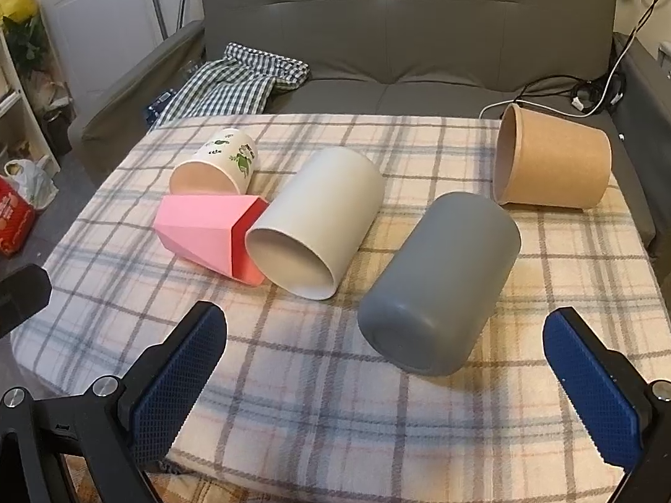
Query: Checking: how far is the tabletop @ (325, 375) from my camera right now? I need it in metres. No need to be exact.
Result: about 0.22 m
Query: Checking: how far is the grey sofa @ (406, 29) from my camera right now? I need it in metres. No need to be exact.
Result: about 0.89 m
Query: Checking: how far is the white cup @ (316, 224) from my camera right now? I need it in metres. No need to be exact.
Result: about 0.23 m
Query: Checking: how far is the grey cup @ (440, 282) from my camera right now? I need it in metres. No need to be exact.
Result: about 0.20 m
